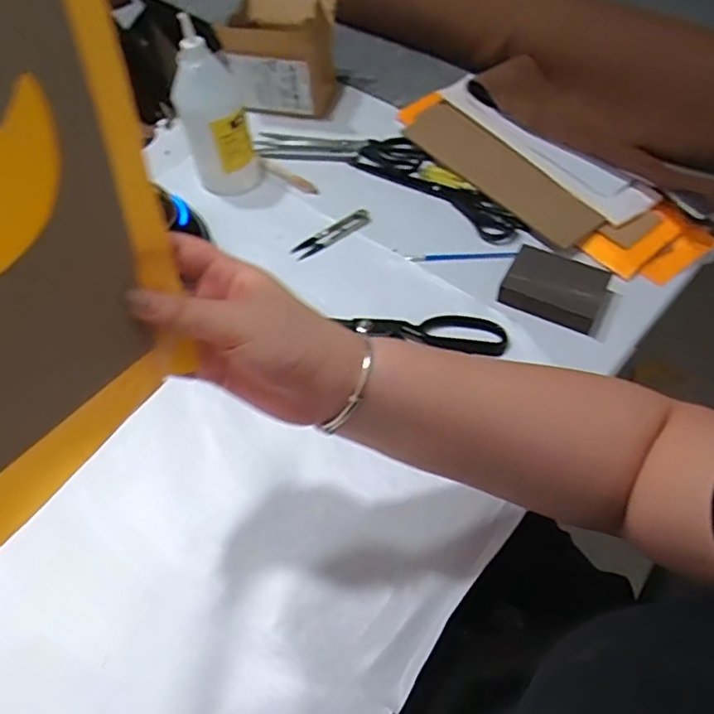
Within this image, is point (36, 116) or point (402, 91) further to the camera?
point (402, 91)

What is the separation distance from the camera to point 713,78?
58.1 centimetres

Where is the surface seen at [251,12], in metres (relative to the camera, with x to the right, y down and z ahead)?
(-0.142, -0.463, 0.798)

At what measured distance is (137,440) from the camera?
543 millimetres

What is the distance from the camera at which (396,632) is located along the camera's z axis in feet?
1.446

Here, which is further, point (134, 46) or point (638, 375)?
point (134, 46)

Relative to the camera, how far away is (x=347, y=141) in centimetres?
78.2

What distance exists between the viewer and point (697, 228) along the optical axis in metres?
0.627

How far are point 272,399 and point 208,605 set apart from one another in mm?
199

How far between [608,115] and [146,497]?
2.194 feet

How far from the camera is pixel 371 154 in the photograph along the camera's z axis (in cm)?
76.3

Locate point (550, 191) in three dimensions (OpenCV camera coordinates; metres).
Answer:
(0.231, -0.197, 0.710)

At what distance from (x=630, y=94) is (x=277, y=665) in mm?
663

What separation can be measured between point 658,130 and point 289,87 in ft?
1.565

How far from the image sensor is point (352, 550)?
48.0 cm

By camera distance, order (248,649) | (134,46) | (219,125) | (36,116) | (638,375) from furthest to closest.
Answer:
1. (134,46)
2. (638,375)
3. (219,125)
4. (248,649)
5. (36,116)

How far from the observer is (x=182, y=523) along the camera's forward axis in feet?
1.646

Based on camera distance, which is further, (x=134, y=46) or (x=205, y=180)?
(x=134, y=46)

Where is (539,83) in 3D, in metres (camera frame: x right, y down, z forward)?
(0.233, -0.349, 0.758)

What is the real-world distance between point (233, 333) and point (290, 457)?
0.216 meters

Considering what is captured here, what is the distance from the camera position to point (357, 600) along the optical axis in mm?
455

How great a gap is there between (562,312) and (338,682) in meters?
0.383

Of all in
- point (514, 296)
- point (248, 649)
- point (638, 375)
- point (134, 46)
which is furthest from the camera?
point (134, 46)
